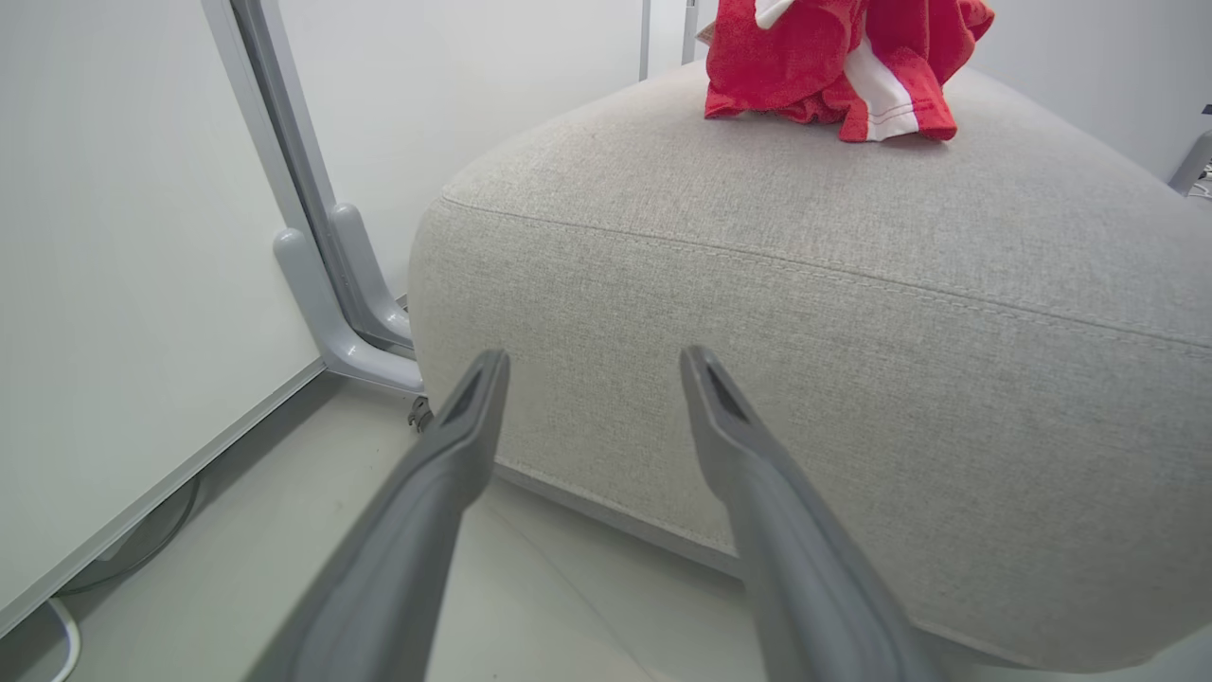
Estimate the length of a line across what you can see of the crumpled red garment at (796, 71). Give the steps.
Actual span: about 16.3 cm
Edge pixels: (707, 71), (957, 71)
Span in the image = 957 - 707 = 250 px
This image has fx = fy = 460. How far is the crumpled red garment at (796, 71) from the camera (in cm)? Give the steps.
Distance from the camera = focal length * actual span / span in the image = 460 * 16.3 / 250 = 30.0 cm
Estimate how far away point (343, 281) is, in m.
0.589
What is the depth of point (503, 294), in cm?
30.1
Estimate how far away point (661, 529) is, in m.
0.360
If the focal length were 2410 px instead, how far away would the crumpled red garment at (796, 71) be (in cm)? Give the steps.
Distance from the camera = focal length * actual span / span in the image = 2410 * 16.3 / 250 = 157.1 cm
